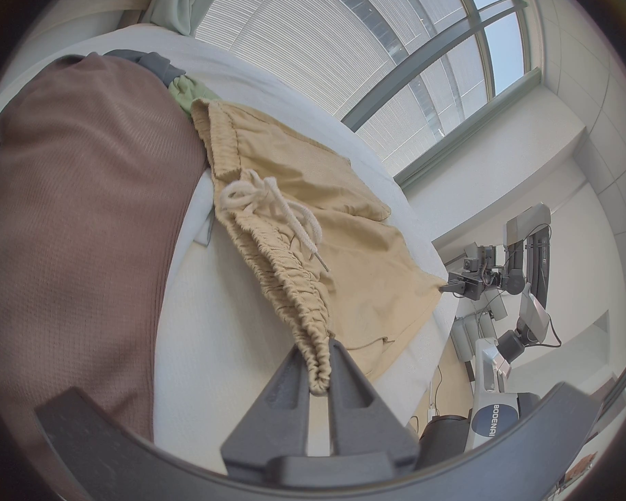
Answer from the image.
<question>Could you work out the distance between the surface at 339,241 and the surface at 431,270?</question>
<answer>roughly 21.8 inches</answer>
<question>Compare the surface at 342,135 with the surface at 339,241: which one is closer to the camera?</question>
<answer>Should be the surface at 339,241.</answer>
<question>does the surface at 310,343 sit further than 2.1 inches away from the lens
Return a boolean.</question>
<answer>True</answer>
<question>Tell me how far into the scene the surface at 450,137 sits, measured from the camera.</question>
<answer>It's about 53.7 inches away.</answer>
